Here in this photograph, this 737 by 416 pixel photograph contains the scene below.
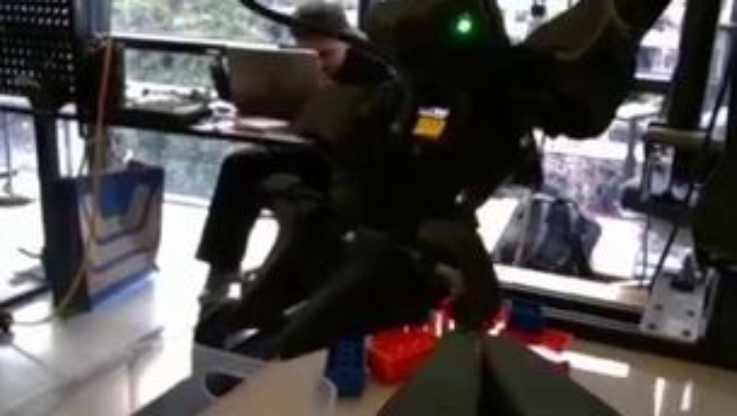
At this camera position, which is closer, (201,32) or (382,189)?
(382,189)

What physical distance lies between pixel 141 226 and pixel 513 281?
8.197 feet

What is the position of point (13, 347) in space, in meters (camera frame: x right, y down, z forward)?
(-1.173, 0.460, 2.583)

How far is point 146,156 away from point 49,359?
1022 mm

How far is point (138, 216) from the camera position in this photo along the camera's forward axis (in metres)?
3.076

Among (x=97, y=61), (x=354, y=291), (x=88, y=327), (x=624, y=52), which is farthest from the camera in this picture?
(x=88, y=327)

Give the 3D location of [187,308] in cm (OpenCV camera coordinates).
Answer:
(-68.6, 38.2, 296.9)

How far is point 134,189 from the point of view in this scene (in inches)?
119.08

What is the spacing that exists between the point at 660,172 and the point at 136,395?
803mm

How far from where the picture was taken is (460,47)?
0.439 meters

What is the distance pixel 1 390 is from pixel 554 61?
228.7 centimetres

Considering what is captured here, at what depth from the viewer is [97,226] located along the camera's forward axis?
2891 mm

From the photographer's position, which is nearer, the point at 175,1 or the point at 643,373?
the point at 643,373

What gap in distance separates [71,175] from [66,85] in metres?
0.485

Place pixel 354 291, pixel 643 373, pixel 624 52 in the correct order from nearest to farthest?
1. pixel 354 291
2. pixel 624 52
3. pixel 643 373

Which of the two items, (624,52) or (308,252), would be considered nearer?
(308,252)

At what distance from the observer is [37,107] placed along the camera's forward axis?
254.6cm

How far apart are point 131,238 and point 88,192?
0.292 meters

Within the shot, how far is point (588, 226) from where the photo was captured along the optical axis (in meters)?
2.852

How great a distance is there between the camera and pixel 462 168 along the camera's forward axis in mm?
452

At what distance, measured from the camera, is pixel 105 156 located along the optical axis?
281.2cm

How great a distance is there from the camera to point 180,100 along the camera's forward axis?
8.394 feet

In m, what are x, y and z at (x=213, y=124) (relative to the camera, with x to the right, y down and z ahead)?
(-0.447, -0.240, 2.290)
